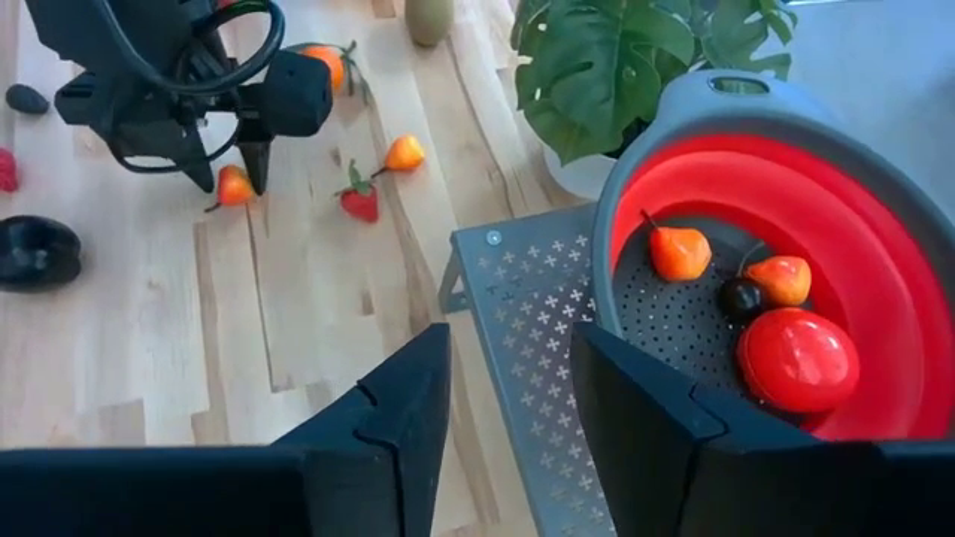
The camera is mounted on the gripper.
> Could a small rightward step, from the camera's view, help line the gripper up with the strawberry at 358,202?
No
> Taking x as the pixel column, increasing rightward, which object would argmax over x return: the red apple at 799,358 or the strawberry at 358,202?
The red apple
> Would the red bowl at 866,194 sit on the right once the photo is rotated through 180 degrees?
No
